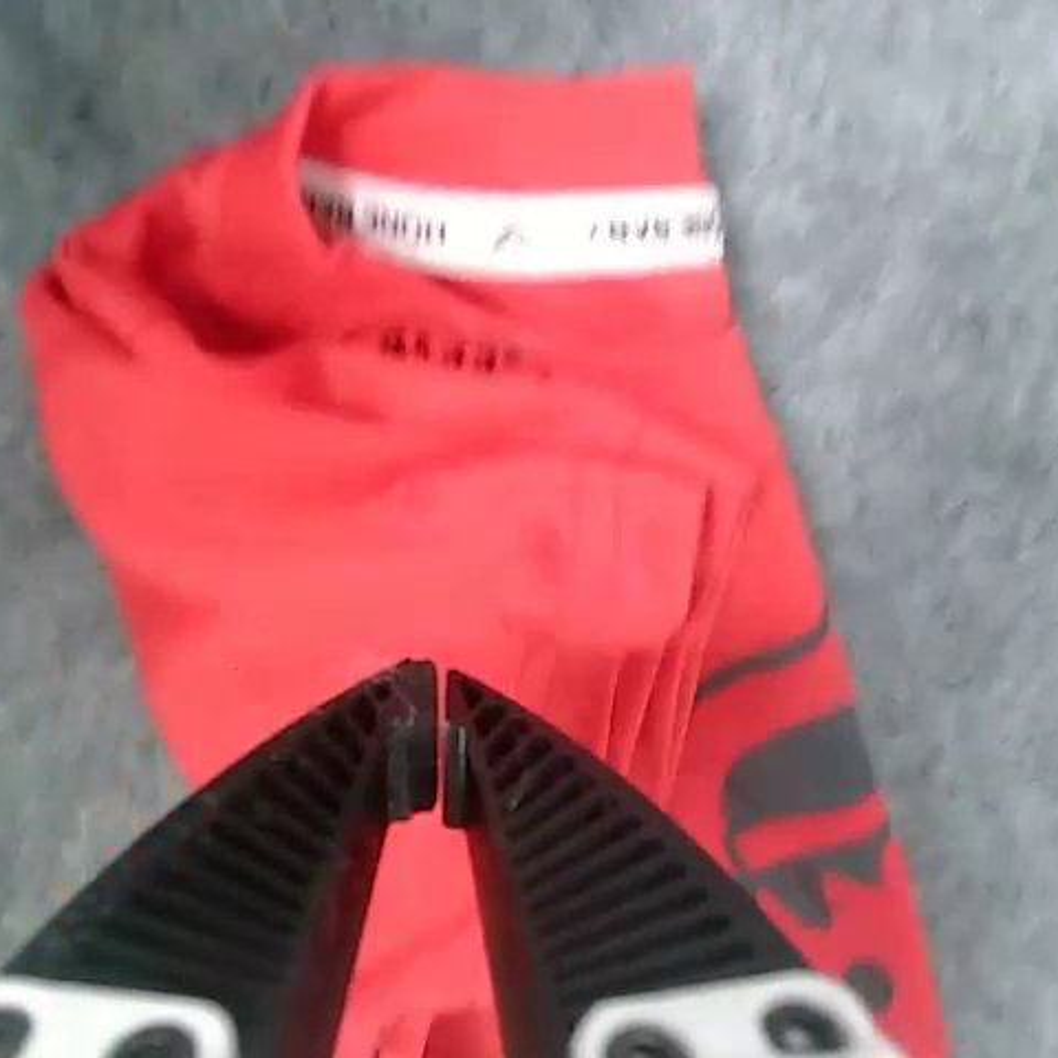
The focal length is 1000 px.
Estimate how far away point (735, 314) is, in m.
0.173
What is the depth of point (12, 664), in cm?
18.1
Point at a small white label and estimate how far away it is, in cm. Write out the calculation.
Pixel: (468, 232)
Opposite edges: (506, 278), (511, 192)
Size in pixels = √((511 - 506)² + (278 - 192)²) = 86 px
Actual size ≈ 1.3 cm
Distance = focal length × actual size / size in pixels = 1000 × 1.3 / 86 = 15.1 cm
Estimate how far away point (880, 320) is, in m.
0.175
